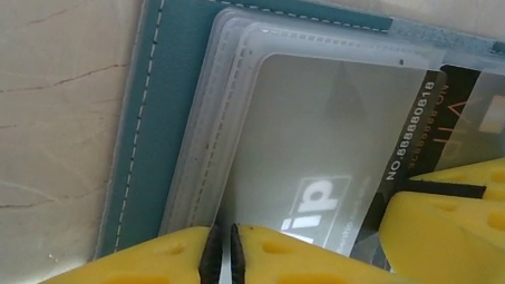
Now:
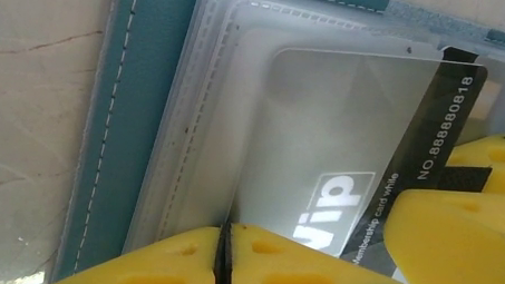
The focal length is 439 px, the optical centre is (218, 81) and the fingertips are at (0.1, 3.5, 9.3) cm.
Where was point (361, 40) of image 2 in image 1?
[361, 56]
